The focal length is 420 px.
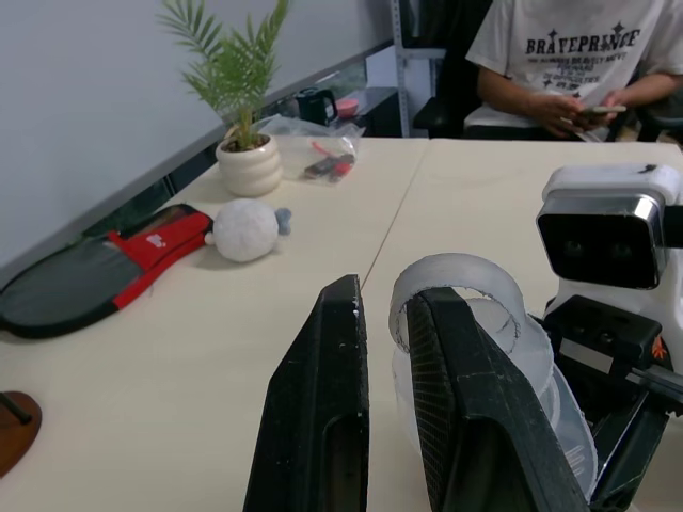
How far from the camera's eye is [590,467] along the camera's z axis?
0.128 metres

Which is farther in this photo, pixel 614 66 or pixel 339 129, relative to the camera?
pixel 614 66

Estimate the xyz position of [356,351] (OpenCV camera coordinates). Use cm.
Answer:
(0.2, 1.5, 6.8)

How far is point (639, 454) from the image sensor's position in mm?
144

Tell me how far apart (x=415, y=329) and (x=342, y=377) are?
1.06 inches

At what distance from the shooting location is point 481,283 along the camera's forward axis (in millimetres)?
102

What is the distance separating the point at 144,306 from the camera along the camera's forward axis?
0.476m

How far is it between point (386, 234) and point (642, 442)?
1.332 ft

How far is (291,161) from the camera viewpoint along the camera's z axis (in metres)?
0.696

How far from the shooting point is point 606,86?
3.609ft

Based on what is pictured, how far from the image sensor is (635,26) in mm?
1020

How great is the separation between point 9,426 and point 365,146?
24.90 inches

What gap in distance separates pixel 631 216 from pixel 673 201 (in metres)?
0.018

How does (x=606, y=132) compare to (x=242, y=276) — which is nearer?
(x=242, y=276)

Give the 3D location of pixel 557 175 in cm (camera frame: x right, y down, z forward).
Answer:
(9.4, -3.6, 18.1)

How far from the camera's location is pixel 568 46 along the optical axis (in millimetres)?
1082

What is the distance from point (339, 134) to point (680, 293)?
61.5 cm

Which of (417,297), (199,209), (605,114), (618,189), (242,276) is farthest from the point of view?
(605,114)

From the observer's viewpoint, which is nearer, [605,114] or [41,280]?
[41,280]

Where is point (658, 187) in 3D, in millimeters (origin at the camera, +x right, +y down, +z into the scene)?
(116, -26, 151)

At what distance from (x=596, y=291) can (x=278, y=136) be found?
0.621 meters

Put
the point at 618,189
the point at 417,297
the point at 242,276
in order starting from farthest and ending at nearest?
the point at 242,276, the point at 618,189, the point at 417,297

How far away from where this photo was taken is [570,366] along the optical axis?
170 millimetres
